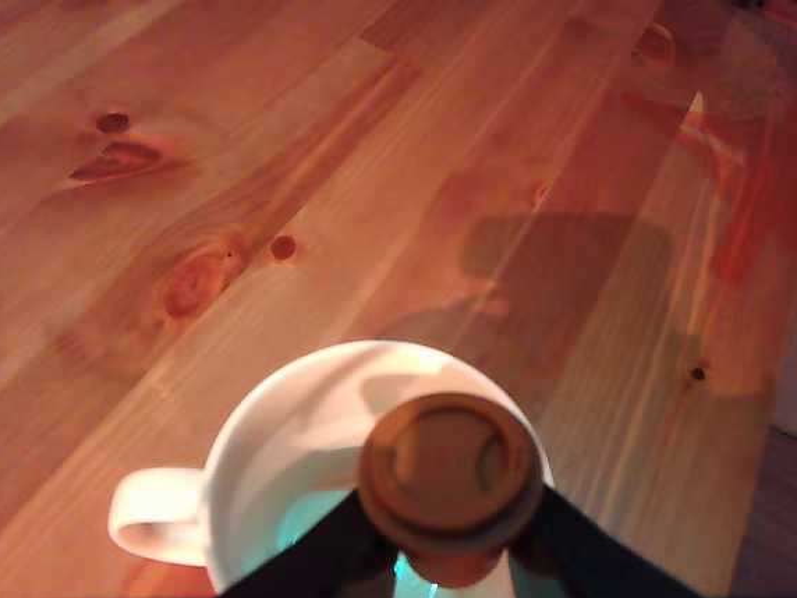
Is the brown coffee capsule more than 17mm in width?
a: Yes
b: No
a: Yes
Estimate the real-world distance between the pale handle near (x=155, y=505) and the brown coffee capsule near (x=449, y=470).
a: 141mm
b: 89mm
b: 89mm
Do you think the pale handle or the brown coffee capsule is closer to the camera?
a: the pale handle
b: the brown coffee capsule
b: the brown coffee capsule
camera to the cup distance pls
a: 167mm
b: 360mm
a: 167mm
